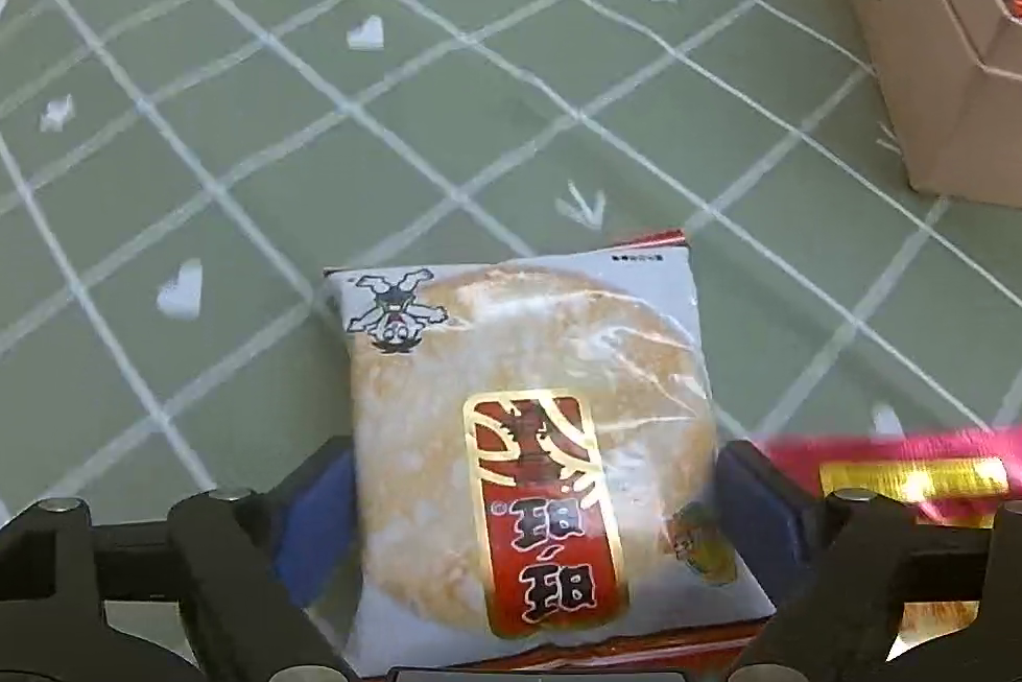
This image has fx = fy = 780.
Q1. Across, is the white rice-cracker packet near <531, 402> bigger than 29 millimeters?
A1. yes

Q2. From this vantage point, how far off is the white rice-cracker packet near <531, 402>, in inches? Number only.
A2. 5.6

